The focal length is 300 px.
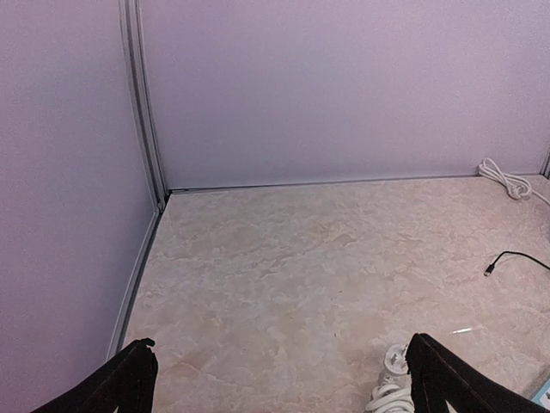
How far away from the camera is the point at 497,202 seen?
59.1 centimetres

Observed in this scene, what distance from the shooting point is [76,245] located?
328 millimetres

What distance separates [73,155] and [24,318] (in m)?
0.214

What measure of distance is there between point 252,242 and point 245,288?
4.03 inches

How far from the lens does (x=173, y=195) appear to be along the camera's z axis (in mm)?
636

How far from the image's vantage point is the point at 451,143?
67.7 centimetres

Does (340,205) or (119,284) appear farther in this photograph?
(340,205)

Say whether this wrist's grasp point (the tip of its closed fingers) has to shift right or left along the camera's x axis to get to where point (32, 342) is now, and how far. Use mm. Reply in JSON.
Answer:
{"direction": "left", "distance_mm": 243}

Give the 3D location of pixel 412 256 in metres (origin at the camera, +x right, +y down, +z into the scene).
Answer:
(0.223, 0.081, 0.460)

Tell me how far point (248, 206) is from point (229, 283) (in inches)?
7.97

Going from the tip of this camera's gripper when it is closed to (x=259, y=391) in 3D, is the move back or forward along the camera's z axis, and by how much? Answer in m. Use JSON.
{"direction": "forward", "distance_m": 0.195}

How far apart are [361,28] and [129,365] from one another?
636 millimetres

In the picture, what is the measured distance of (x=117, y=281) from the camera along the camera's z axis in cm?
42.7

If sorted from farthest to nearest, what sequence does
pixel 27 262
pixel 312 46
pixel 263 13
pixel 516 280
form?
pixel 312 46 → pixel 263 13 → pixel 516 280 → pixel 27 262

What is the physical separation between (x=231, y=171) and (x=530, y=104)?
86.4 centimetres

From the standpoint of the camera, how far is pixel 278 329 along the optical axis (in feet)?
1.177

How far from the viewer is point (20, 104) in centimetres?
21.7

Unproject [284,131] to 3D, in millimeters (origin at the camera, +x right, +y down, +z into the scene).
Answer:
(17, -159, 628)

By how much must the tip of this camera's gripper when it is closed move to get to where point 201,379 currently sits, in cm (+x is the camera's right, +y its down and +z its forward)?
(-8.6, 14.4, 20.6)

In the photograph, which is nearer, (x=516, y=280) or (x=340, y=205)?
(x=516, y=280)

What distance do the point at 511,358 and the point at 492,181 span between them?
0.558 meters

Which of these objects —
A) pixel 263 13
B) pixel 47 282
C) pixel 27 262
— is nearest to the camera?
pixel 27 262

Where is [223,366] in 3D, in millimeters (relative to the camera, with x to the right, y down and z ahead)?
(-60, 184, 316)

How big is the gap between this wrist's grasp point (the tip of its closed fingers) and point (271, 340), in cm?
27.6

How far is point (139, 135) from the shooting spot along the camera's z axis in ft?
1.851

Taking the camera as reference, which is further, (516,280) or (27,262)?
(516,280)

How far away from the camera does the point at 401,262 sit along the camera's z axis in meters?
0.449
